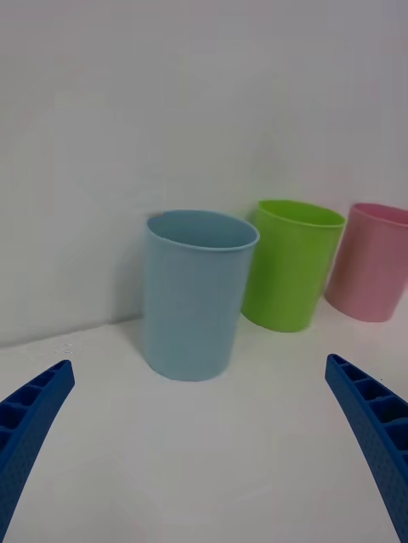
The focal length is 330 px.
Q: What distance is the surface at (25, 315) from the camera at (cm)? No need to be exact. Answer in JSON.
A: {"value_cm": 54}
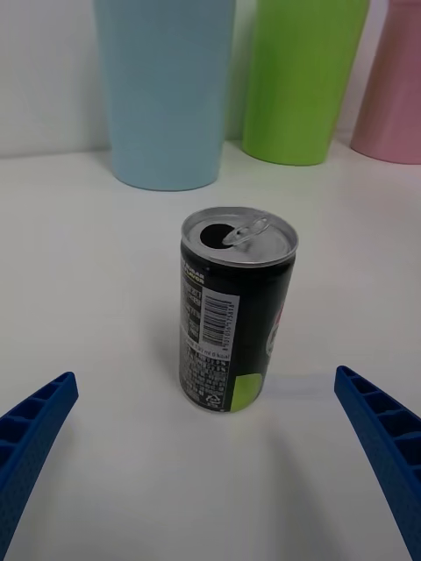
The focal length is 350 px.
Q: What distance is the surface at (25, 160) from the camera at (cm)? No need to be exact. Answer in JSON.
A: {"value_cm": 51}
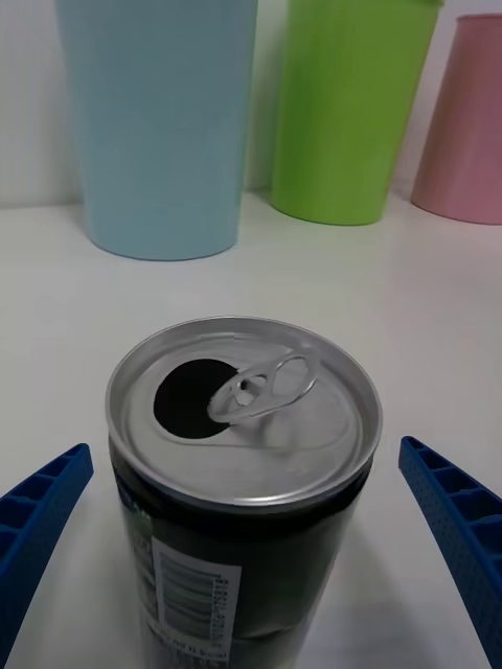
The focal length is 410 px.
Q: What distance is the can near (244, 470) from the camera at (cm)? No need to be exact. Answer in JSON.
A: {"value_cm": 7}
